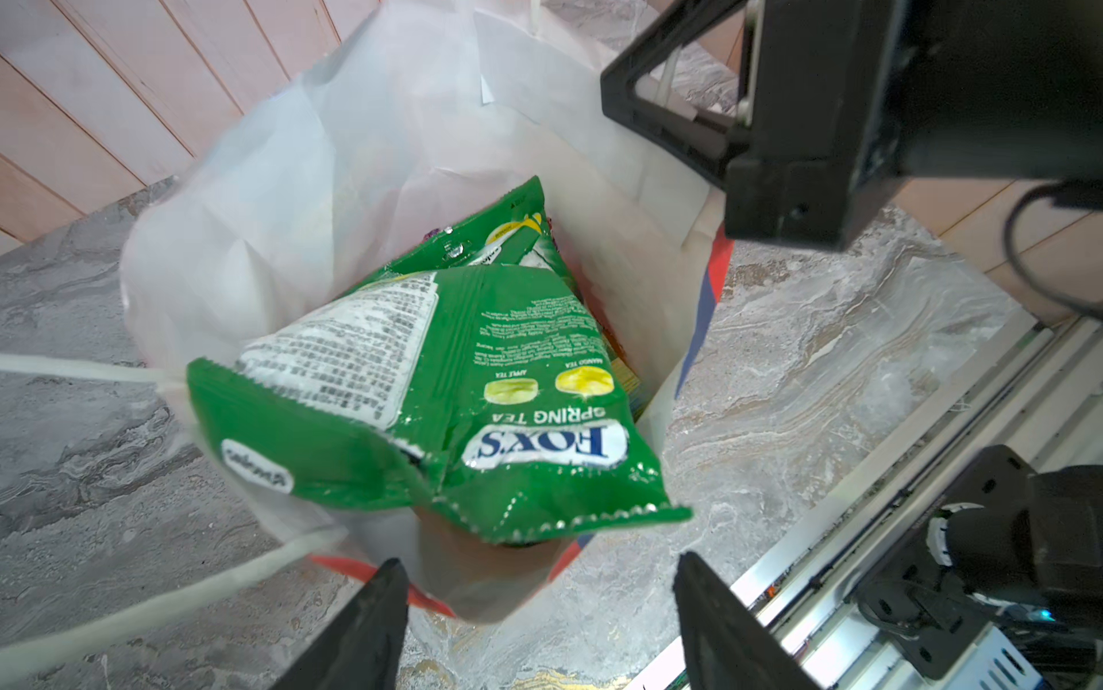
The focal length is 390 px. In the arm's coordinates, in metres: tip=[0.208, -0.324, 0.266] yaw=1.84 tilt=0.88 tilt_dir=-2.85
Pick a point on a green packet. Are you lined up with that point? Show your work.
Green packet: at (447, 388)
Spot straight below the gripper: (543, 551)
Gap right in the image ~ -0.028 m
Gap up in the image ~ 0.048 m
Image right, in the arm's axes = (cos(yaw), sin(yaw)) = (cos(1.84), sin(1.84)) = (-0.266, 0.964)
Image up, in the arm's axes = (-sin(yaw), cos(yaw)) = (-0.964, -0.266)
Move = gap right * image right + gap up * image up = -0.028 * (-0.266, 0.964) + 0.048 * (-0.964, -0.266) = (-0.039, -0.040) m
New position = tip + move = (0.208, -0.324) + (-0.039, -0.040) = (0.169, -0.364) m
Distance to move = sqrt((-0.039)**2 + (-0.040)**2) = 0.056 m
Lined up (within 0.02 m)? 0.056 >= 0.02, so no
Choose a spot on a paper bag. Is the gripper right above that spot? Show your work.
Paper bag: at (250, 239)
Spot straight below the gripper: (543, 551)
Gap right in the image ~ -0.121 m
Gap up in the image ~ 0.116 m
Image right, in the arm's axes = (cos(yaw), sin(yaw)) = (cos(1.84), sin(1.84)) = (-0.266, 0.964)
Image up, in the arm's axes = (-sin(yaw), cos(yaw)) = (-0.964, -0.266)
Move = gap right * image right + gap up * image up = -0.121 * (-0.266, 0.964) + 0.116 * (-0.964, -0.266) = (-0.080, -0.147) m
New position = tip + move = (0.208, -0.324) + (-0.080, -0.147) = (0.128, -0.471) m
Distance to move = sqrt((-0.080)**2 + (-0.147)**2) = 0.167 m
Lined up (within 0.02 m)? 0.167 >= 0.02, so no
